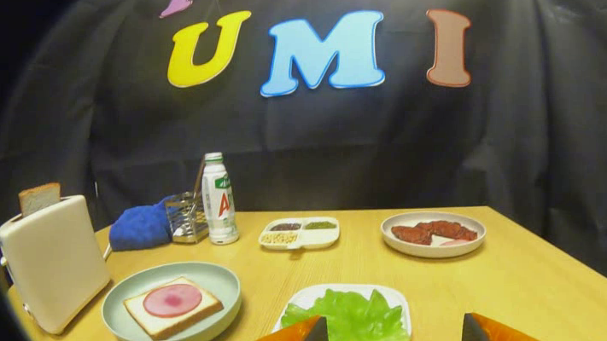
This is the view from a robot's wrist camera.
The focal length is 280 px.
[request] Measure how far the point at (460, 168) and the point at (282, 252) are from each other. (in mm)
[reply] 523 millimetres
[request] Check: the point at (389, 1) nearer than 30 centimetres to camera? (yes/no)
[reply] no
